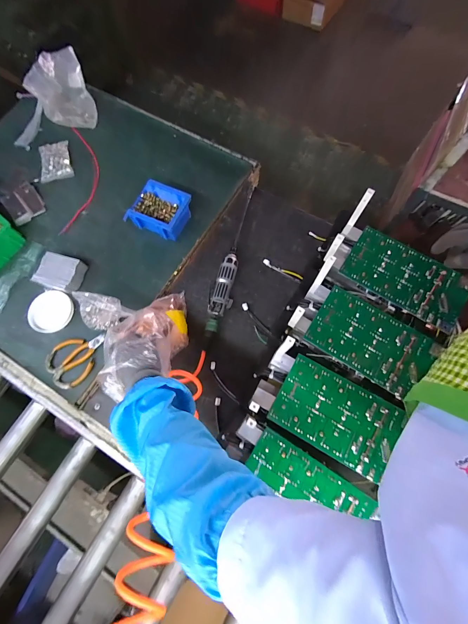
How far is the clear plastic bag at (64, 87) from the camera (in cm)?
77.9
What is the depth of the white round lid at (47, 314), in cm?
64.7
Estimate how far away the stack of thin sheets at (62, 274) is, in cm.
66.3
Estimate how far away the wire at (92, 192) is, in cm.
77.3
